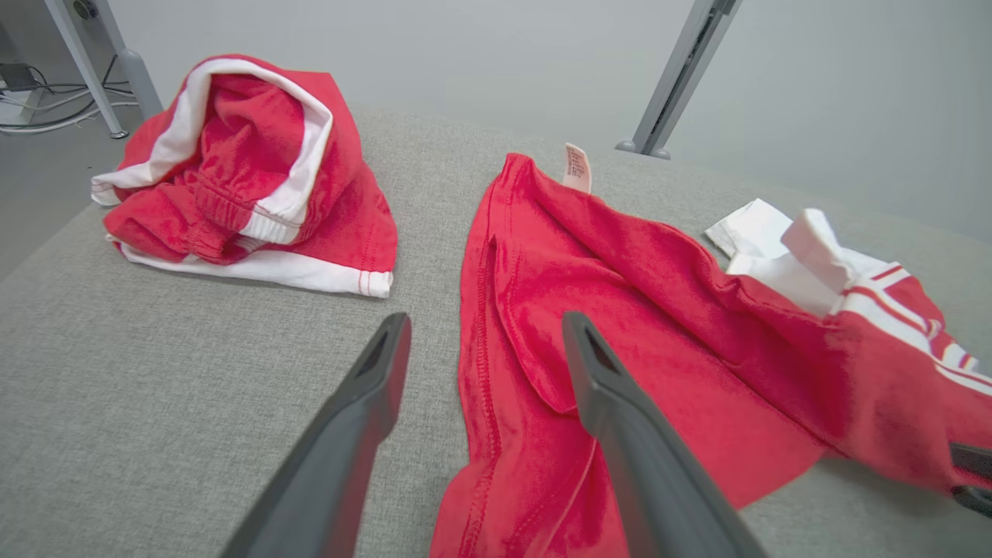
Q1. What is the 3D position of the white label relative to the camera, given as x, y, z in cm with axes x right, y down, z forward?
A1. (6.0, -6.6, 27.9)

